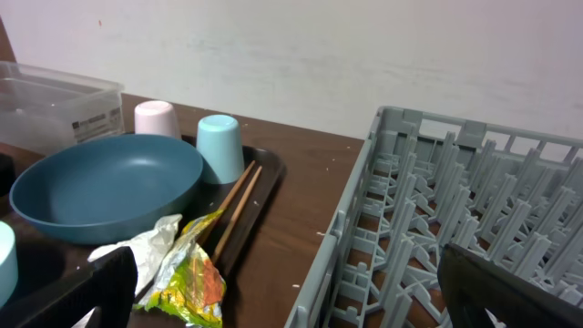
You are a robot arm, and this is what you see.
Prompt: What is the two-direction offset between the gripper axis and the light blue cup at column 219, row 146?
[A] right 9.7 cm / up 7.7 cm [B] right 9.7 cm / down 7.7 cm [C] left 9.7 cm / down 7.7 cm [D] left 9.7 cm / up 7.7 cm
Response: C

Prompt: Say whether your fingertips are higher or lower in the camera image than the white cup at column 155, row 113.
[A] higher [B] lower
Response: B

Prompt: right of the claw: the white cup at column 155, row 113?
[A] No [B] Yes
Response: A

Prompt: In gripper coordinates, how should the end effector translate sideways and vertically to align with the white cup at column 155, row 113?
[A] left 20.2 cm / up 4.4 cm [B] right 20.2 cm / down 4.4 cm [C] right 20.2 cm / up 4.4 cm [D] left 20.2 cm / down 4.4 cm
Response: D

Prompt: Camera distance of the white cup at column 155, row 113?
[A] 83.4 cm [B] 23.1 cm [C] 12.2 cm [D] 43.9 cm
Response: D

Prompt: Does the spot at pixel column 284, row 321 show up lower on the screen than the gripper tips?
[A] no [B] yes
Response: B

